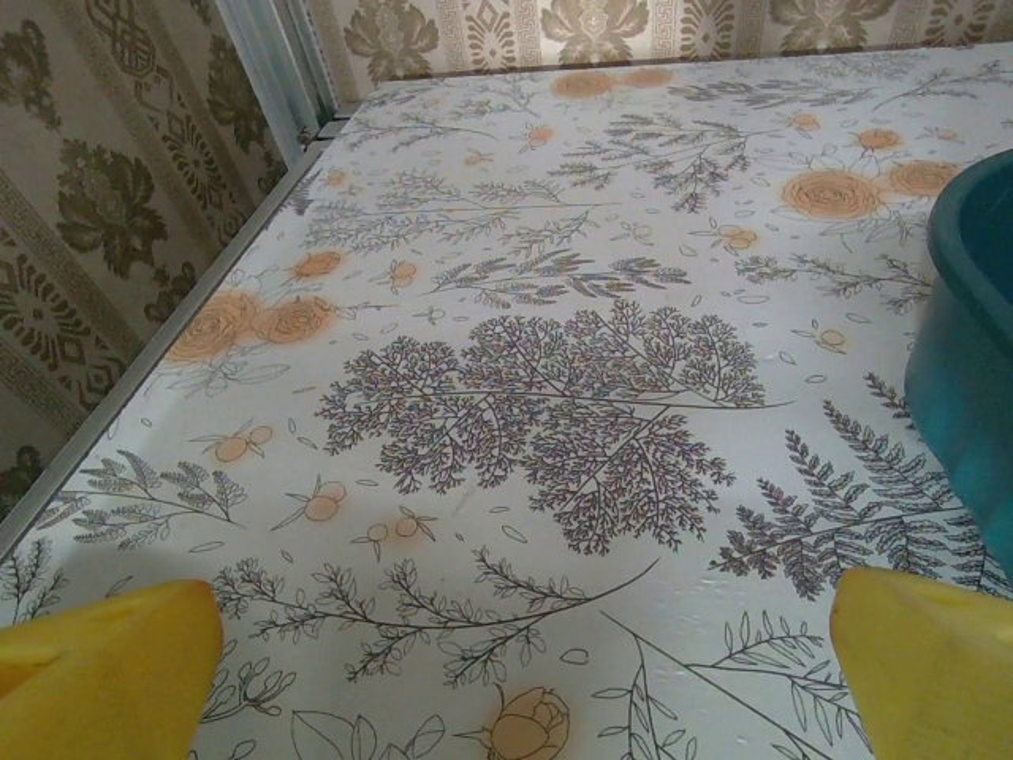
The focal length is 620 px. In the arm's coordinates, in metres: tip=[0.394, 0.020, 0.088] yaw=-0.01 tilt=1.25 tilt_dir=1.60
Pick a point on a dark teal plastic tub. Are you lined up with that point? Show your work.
Dark teal plastic tub: at (958, 380)
Going straight down, the gripper lands at: (560, 743)
Error right in the picture ≈ 0.103 m
Error up in the picture ≈ 0.062 m
Picture right, in the arm's axes = (cos(yaw), sin(yaw)) = (cos(-0.01), sin(-0.01)) = (1.000, -0.010)
Picture up, in the arm's axes = (-sin(yaw), cos(yaw)) = (0.010, 1.000)
Move = error right × picture right + error up × picture up = 0.103 × (1.000, -0.010) + 0.062 × (0.010, 1.000) = (0.104, 0.061) m
Goal = tip + move = (0.394, 0.020) + (0.104, 0.061) = (0.498, 0.081) m
Distance to move = √(0.104² + 0.061²) = 0.121 m
Lined up (within 0.02 m)? 0.121 ≥ 0.02, so no
